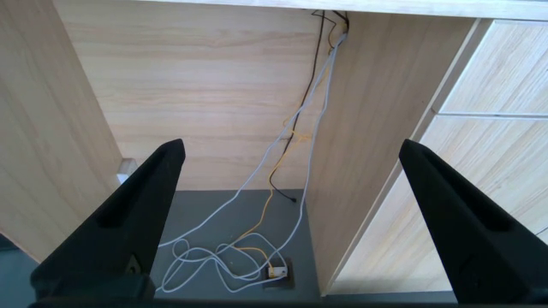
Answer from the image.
- Is the spot at pixel <195, 265> nearer the camera than the spot at pixel <349, 270>, or is it the reverse? Tell me briefly.
- It's the spot at pixel <349, 270>.
- Which of these is closer to the viewer: the spot at pixel <212, 146> or the spot at pixel <219, 22>? Tell me briefly.
- The spot at pixel <219, 22> sits closer.
- What's the depth to the spot at pixel <468, 119>, in cm? Tell me briefly.
- About 39.5 cm.
- The spot at pixel <338, 155> is how far from the camera, in cm? Tell me briefly.
- The depth is 76.7 cm.
- Estimate depth: the spot at pixel <229, 131>. In cm, please. Tell me briefly.
- About 96.5 cm from the camera.
- Based on this photo, what's the distance between the spot at pixel <219, 22> and the spot at pixel <195, 265>, in cm? Tell me briefly.
- The distance is about 76.8 cm.
